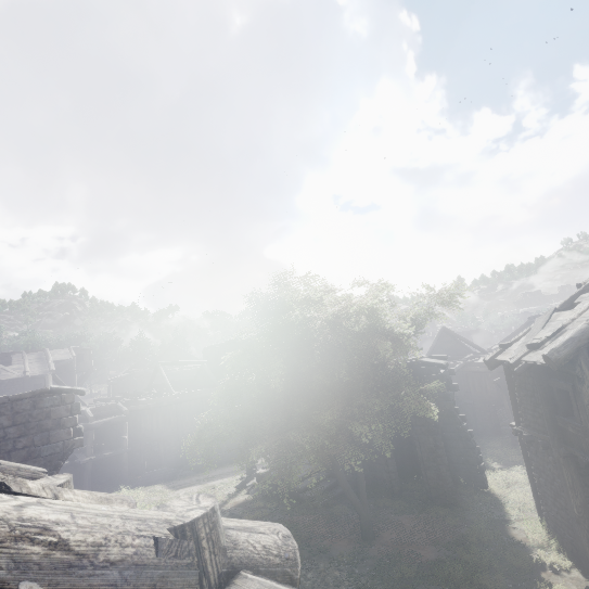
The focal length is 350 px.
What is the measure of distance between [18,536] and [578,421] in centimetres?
1397

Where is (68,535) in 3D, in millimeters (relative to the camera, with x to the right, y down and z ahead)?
(-1208, 1280, 1889)

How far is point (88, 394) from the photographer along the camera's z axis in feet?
197

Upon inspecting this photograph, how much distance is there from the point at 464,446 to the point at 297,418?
11.7 meters

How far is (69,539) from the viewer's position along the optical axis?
188cm

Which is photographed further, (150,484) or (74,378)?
(74,378)

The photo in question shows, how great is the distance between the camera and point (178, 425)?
30.5 meters

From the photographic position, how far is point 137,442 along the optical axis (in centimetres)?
2827

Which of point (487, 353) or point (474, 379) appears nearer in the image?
point (474, 379)

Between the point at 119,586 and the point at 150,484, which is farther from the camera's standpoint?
the point at 150,484

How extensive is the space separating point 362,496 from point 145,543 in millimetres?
15043

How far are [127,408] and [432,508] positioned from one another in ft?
75.5

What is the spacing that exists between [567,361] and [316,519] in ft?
42.2

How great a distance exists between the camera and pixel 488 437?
1129 inches

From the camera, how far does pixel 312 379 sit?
44.1ft

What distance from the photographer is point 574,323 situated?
1232 cm

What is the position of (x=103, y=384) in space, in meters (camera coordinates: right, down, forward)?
(-42.72, 19.97, 77.15)

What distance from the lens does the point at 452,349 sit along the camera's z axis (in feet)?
126

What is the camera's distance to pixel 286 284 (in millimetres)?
15615

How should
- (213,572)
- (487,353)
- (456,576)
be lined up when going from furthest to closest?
(487,353) > (456,576) > (213,572)

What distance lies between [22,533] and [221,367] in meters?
39.4

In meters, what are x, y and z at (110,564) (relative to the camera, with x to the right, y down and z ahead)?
(-1.03, 1.49, 1.98)

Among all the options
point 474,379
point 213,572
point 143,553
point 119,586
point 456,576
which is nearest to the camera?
point 119,586
